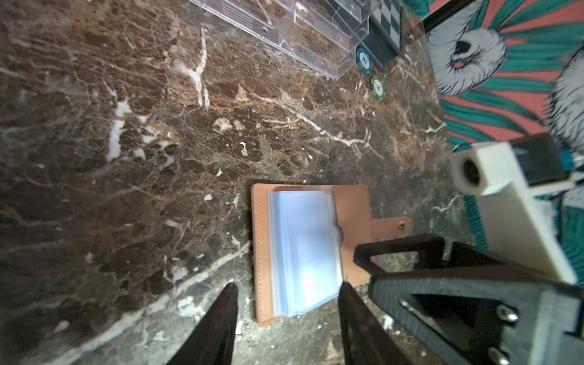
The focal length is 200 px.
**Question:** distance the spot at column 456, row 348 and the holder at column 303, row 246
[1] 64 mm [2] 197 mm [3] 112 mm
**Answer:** 3

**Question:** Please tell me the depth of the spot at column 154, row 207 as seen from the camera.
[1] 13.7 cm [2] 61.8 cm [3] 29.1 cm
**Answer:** 1

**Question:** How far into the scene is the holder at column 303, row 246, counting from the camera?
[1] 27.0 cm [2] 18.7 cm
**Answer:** 2

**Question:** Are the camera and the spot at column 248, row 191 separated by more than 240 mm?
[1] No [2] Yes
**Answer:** 1

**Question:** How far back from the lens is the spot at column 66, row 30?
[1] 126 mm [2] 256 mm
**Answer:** 1

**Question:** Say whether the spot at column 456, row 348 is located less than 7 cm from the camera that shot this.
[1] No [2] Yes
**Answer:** 1

